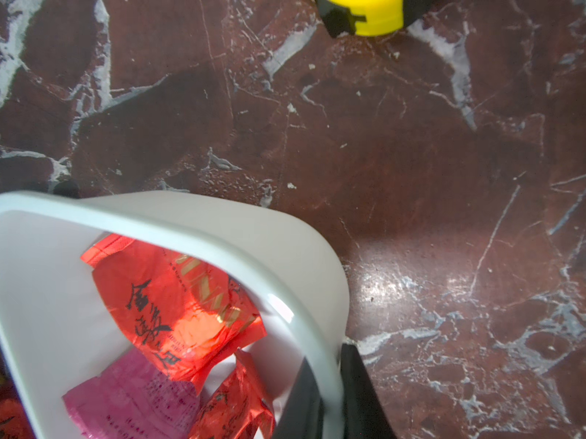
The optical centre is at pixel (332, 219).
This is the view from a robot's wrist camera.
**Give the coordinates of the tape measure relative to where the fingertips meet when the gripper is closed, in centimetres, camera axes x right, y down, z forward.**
(1.0, -12.5, 0.4)

